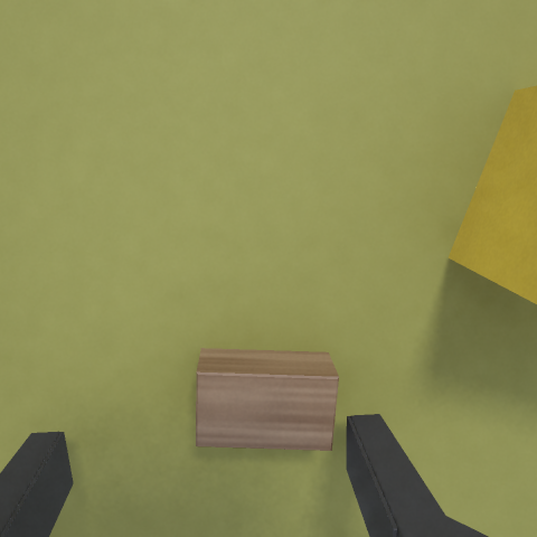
Give the along-axis distance from the fingertip plane to pixel x=168, y=457.
10 mm.
Relative to the gripper, how far over to the left or right is pixel x=168, y=457?
Left: 11 mm.
Current distance from fingertips to the block at x=265, y=399?
[A] 42 mm [B] 10 mm [C] 84 mm [D] 21 mm
D
To line the hand up with pixel x=415, y=241, how far left or right, and how far up or down?
[A] left: 49 mm and down: 49 mm [B] right: 49 mm and down: 49 mm [C] left: 49 mm and up: 49 mm [D] right: 49 mm and up: 49 mm
D
i need the depth for pixel x=415, y=241
[A] 107 mm [B] 58 mm [C] 200 mm
A
fingertips to pixel x=176, y=57, forward component along the tool axis only?
12 mm.
To aim at pixel x=176, y=57, where should the TCP go, across and up or down?
[A] left: 6 mm and up: 88 mm [B] left: 6 mm and down: 88 mm
A
